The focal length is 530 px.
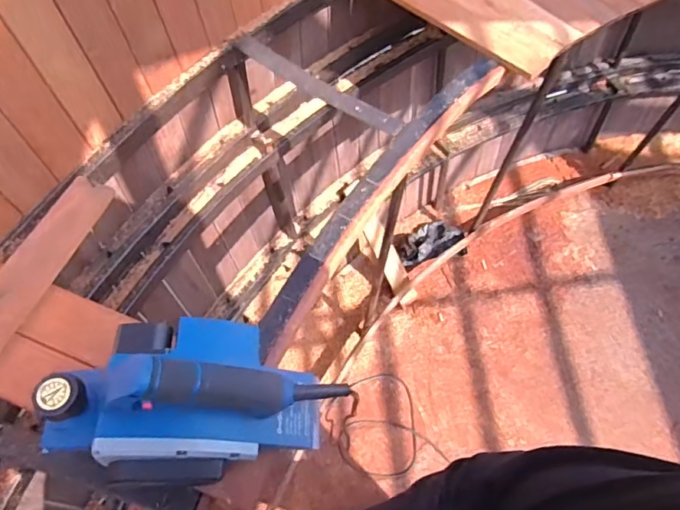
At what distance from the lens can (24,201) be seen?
2.211 feet

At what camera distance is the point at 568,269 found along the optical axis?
1649 millimetres

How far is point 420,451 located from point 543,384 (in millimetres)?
393

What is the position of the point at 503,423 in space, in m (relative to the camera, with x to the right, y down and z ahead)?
(0.433, 0.448, 1.392)

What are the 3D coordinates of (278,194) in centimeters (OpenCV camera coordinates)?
(-13.8, -13.6, 117.4)

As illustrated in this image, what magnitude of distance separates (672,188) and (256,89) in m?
1.52

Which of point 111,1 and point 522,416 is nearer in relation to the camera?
point 111,1

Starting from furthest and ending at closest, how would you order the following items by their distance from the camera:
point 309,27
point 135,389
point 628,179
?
1. point 628,179
2. point 309,27
3. point 135,389

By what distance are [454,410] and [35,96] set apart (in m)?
1.19

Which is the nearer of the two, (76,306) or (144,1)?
(76,306)

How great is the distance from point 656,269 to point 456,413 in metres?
0.85

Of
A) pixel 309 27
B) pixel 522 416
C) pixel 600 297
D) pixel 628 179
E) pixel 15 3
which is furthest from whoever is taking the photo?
pixel 628 179

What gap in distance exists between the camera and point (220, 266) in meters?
1.18

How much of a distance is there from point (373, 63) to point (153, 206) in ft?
1.99

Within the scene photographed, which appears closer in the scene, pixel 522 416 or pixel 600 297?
pixel 522 416

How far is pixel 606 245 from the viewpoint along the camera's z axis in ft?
5.54

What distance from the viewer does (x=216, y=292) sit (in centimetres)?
119.6

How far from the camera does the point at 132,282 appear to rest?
0.91 metres

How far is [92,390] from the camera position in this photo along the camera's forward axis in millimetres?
524

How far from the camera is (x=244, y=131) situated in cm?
104.4

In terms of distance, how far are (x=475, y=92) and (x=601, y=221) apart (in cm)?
111.6

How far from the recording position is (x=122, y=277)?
0.92 metres

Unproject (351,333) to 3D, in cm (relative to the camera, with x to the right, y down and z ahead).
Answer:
(3.1, 22.1, 147.6)
